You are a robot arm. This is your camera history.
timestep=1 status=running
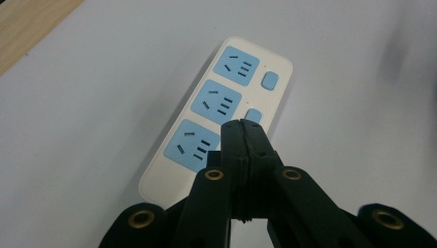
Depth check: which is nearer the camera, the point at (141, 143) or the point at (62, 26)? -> The point at (141, 143), it seems.
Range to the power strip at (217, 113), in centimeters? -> It's roughly 18.4cm from the lens.
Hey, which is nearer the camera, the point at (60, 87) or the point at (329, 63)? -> It looks like the point at (60, 87) is nearer.
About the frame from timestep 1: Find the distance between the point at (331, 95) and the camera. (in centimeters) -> Roughly 23.5cm.
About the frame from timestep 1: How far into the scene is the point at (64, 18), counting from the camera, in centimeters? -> Depth: 24.0cm.
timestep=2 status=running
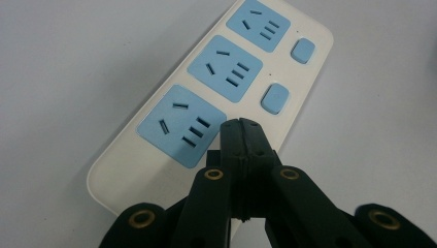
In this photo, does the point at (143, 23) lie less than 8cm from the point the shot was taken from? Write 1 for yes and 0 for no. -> 0
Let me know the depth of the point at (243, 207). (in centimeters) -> Looks like 8.1cm.
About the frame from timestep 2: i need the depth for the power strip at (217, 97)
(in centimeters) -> Somewhere near 12.1cm.
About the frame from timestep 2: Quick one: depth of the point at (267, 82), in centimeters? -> 12.9cm.
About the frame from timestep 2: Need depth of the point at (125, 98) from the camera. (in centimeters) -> Roughly 14.3cm.
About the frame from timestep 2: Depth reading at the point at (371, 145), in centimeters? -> 16.3cm from the camera.
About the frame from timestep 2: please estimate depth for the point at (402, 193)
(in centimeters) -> Estimated at 15.4cm.
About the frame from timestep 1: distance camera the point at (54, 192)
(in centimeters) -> The depth is 18.0cm.
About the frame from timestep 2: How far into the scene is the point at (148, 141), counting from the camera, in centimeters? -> Looks like 10.7cm.
